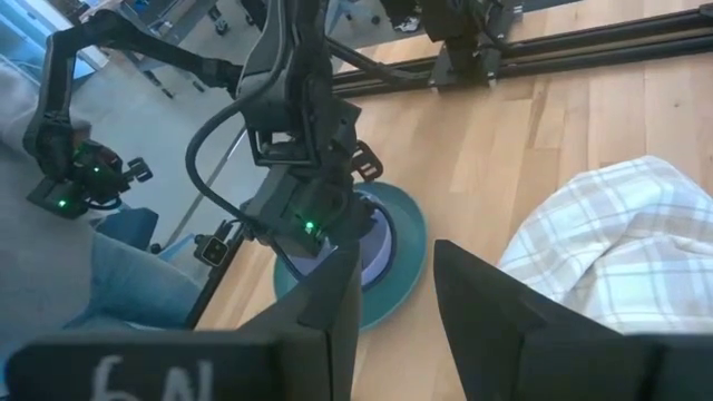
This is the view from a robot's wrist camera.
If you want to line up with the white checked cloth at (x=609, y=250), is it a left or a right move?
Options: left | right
right
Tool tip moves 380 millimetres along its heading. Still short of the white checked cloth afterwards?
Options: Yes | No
No
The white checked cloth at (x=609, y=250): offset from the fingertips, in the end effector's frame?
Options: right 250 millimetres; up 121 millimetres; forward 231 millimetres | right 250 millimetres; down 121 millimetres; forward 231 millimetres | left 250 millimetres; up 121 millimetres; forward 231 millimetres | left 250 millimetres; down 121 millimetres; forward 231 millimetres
right 250 millimetres; down 121 millimetres; forward 231 millimetres
